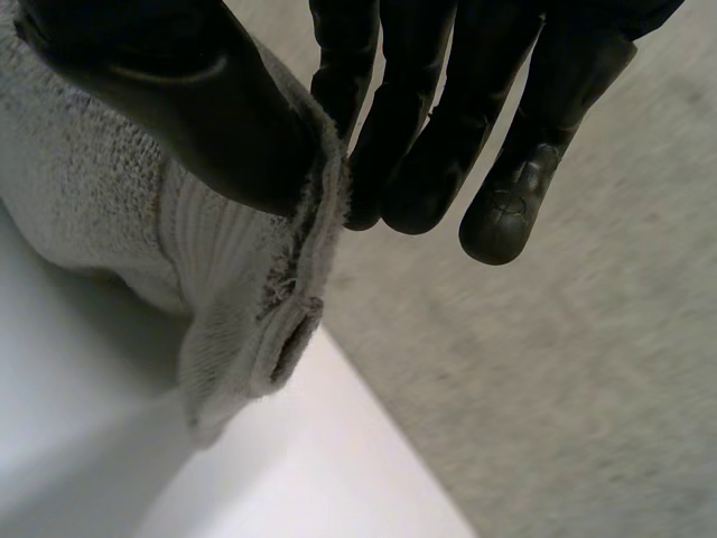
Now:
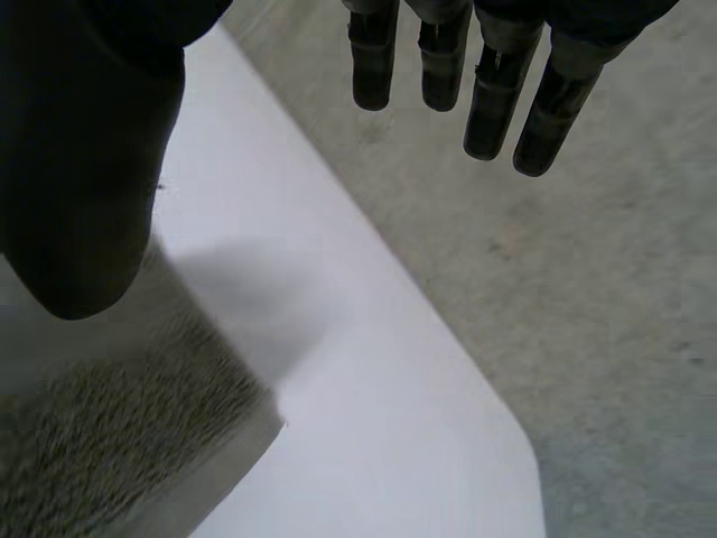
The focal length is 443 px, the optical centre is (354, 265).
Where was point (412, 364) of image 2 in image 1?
[369, 485]
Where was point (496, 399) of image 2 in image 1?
[452, 510]
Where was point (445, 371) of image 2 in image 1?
[401, 488]
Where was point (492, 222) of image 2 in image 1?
[440, 355]
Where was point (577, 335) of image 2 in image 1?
[517, 453]
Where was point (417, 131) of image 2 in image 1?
[378, 281]
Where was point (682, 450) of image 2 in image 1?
out of view
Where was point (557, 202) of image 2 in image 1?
[491, 341]
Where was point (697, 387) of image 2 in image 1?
[620, 501]
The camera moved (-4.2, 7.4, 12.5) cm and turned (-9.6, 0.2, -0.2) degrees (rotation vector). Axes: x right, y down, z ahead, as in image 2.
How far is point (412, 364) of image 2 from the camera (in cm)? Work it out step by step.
Match in image 1: (369, 485)
Lens distortion: small
Without the rotation = (369, 485) rotated by (9.6, -0.2, 0.2) degrees = (366, 399)
Parallax in x = 366 - 412 = -46 px
Pixels from centre = 366 - 354 = 12 px
Depth = (focal length * move right - pixels from centre * move ahead) / parallax = (443 * (-4.2) - 12 * 12.5) / (-46) = (-1860.6 - 150) / (-46) = -2010.6 / (-46) = 43.7 cm
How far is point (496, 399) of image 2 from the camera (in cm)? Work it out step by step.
Match in image 1: (452, 510)
Lens distortion: small
Without the rotation = (452, 510) rotated by (9.6, -0.2, 0.2) degrees = (443, 421)
Parallax in x = 443 - 496 = -53 px
Pixels from centre = 443 - 354 = 89 px
Depth = (focal length * move right - pixels from centre * move ahead) / parallax = (443 * (-4.2) - 89 * 12.5) / (-53) = (-1860.6 - 1112.5) / (-53) = -2973.1 / (-53) = 56.1 cm
